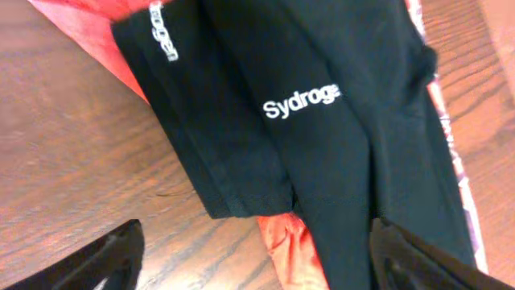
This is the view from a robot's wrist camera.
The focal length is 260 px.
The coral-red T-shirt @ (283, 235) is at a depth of 0.19 m.
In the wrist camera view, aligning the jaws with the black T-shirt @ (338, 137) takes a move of 0.06 m right and 0.00 m up.
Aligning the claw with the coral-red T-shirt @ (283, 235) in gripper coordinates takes 0.02 m right and 0.07 m down.
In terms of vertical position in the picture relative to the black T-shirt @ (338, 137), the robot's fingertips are further down.
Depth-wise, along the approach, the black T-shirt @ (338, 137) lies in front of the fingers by 0.09 m.
